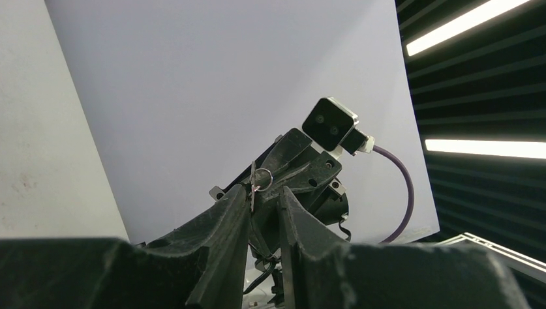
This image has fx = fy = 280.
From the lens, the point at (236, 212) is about 4.1 inches away.
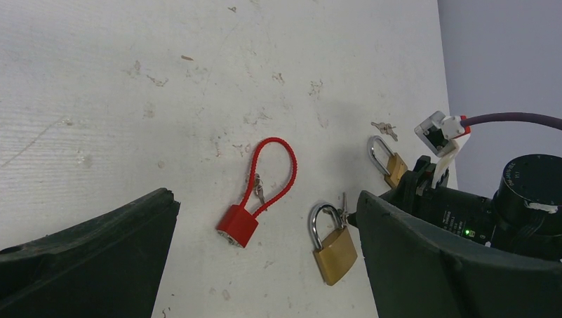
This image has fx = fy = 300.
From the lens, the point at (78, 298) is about 3.0 inches away.
